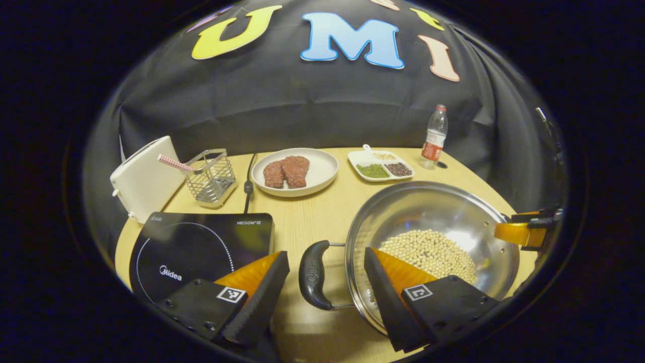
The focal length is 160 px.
point column 246, row 234 distance to camera: 19 centimetres
camera range to point column 449, row 177: 40 centimetres
farther from viewpoint point column 204, row 93 vs point column 239, row 290: Point column 204, row 93
point column 246, row 234 → point column 239, row 290 length: 13 centimetres
closer one (point column 330, row 146, point column 291, row 170): Point column 291, row 170
